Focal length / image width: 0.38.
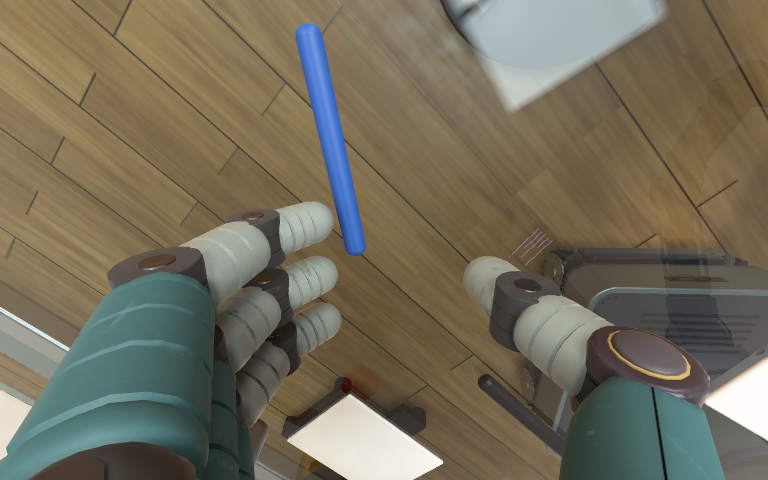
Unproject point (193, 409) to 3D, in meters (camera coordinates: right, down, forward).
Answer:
(-0.040, 0.036, 0.065)

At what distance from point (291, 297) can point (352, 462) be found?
0.220m

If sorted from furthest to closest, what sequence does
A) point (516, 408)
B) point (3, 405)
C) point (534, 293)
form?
point (3, 405)
point (516, 408)
point (534, 293)

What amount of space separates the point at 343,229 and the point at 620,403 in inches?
5.87

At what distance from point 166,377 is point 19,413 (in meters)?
2.209

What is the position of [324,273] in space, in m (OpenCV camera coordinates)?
(-0.037, 0.021, 0.191)

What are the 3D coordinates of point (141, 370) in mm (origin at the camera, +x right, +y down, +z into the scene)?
(-50, 27, 64)

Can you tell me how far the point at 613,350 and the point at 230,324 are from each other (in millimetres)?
154

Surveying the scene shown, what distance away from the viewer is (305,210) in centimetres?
17.3

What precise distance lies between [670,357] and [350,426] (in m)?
0.249

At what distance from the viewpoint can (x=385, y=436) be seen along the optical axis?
280 millimetres

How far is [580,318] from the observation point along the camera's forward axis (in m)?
0.132

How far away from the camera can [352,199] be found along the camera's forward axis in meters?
0.185

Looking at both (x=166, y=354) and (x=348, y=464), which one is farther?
(x=348, y=464)

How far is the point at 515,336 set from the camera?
5.86 inches

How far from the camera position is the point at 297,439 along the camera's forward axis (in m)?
0.288

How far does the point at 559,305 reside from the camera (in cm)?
14.0

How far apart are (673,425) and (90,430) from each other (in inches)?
5.33

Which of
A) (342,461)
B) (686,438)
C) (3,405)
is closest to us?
(686,438)

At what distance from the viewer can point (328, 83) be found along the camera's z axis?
161 mm

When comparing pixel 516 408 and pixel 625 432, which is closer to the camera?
pixel 625 432

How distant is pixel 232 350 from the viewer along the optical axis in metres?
0.133

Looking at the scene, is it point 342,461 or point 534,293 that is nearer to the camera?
point 534,293
